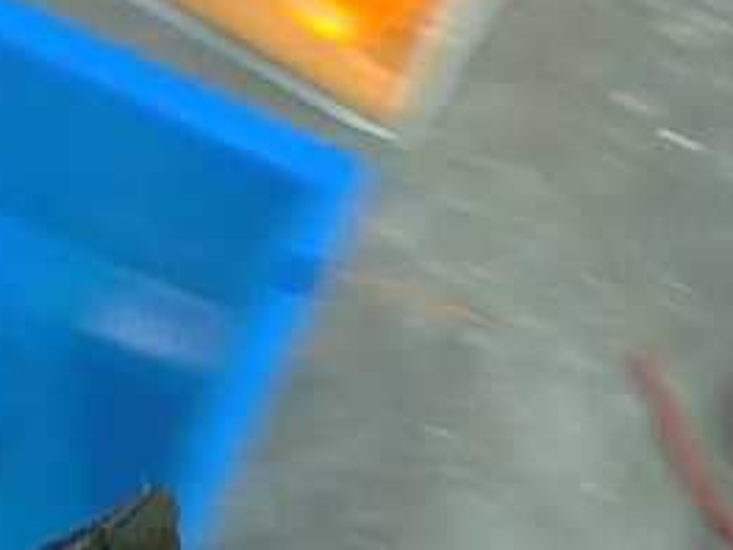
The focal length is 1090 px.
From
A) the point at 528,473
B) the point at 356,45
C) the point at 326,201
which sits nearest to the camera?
the point at 326,201

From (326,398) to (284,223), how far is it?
9.5 centimetres

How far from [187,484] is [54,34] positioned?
115 mm

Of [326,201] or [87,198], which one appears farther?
[87,198]

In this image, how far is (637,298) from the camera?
1.370 feet

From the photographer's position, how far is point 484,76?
1.433 ft

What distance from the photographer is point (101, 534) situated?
12.6cm

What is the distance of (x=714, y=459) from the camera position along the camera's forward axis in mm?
401

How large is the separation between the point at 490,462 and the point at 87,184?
16.3 cm

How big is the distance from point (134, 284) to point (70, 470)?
65mm

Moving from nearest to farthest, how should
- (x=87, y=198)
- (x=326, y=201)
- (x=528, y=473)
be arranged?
(x=326, y=201), (x=87, y=198), (x=528, y=473)

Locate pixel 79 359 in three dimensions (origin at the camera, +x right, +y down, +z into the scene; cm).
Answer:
(-9.1, 2.8, 35.9)

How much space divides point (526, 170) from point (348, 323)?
98 millimetres

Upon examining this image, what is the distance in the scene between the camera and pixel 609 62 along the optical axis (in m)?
0.453

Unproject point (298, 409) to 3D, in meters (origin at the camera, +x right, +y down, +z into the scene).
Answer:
(-0.023, 0.046, 0.373)

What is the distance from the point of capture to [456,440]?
38.1 cm

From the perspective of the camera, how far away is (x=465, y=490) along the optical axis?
37.5 cm

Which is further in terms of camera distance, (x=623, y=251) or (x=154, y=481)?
(x=623, y=251)

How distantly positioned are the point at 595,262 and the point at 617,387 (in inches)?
1.98

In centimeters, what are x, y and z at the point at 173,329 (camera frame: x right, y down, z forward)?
(-6.3, 1.9, 37.0)

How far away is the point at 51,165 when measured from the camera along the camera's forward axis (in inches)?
12.83

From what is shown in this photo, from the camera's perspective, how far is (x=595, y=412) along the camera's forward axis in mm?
397

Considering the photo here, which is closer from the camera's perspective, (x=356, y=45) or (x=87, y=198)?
(x=87, y=198)
